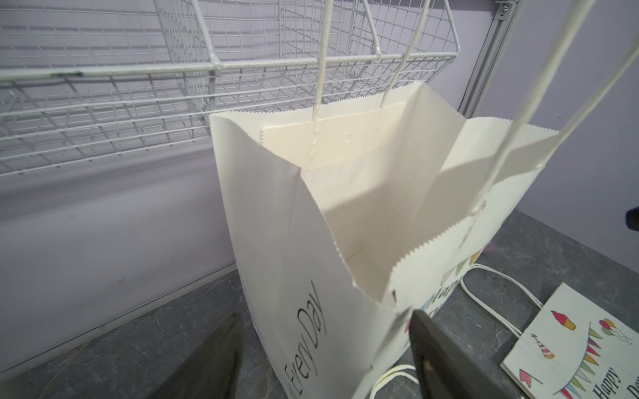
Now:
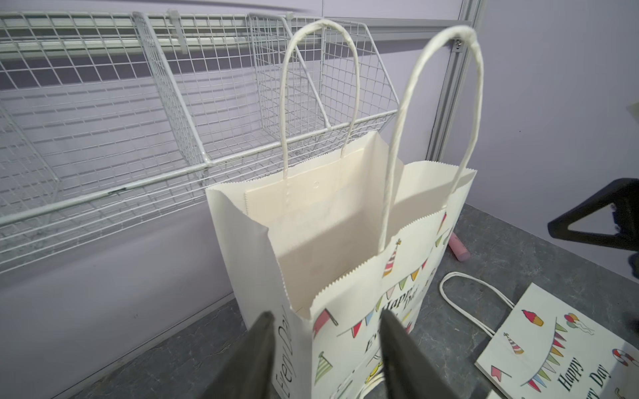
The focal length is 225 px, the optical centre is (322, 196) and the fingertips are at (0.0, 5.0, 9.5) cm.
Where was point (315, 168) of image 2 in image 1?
[350, 114]
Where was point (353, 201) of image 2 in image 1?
[381, 170]
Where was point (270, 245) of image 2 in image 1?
[306, 191]
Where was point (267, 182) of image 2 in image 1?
[291, 119]
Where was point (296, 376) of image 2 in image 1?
[317, 372]
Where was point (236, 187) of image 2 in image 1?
[251, 119]
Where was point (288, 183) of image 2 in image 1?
[316, 127]
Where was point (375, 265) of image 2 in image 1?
[458, 232]
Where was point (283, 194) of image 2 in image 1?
[308, 142]
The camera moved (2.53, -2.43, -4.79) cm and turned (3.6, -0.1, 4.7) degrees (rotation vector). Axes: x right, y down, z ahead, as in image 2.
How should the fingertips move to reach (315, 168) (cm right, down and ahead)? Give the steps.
Match in image 1: (350, 114)
Lens distortion: small
With the camera's turn undone = (350, 114) rotated by (-3.6, 0.1, -4.7) degrees = (344, 128)
Shift in y = 128 - 168 = -40 px
Pixels from centre = 128 - 196 = -68 px
Depth = (focal length * move down - pixels from centre * move ahead) / shift = (225 * (-2.43) - (-68) * (-4.79)) / (-40) = (-546.75 - 325.72) / (-40) = -872.47 / (-40) = 21.8 cm
Right of the camera ~ -0.7 cm
Down from the camera ~ -2.5 cm
Offset = (right, down, depth) - fingertips = (-0.7, -2.5, 21.8) - (0.0, 5.0, 9.5) = (-0.7, -7.5, 12.3) cm
Between the fingers? no
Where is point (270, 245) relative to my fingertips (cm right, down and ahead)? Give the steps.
Match in image 1: (306, 191)
Lens distortion: small
With the camera's turn undone = (306, 191) rotated by (-3.6, 0.1, -4.7) degrees = (307, 206)
Shift in y = 206 - 245 = -39 px
Pixels from centre = 206 - 196 = 10 px
Depth = (focal length * move down - pixels from centre * move ahead) / shift = (225 * (-2.43) - 10 * (-4.79)) / (-39) = (-546.75 - (-47.9)) / (-39) = -498.85 / (-39) = 12.8 cm
Right of the camera ~ -3.0 cm
Down from the camera ~ 2.6 cm
Offset = (right, down, depth) - fingertips = (-3.0, 2.6, 12.8) - (0.0, 5.0, 9.5) = (-3.0, -2.4, 3.3) cm
Between the fingers? no
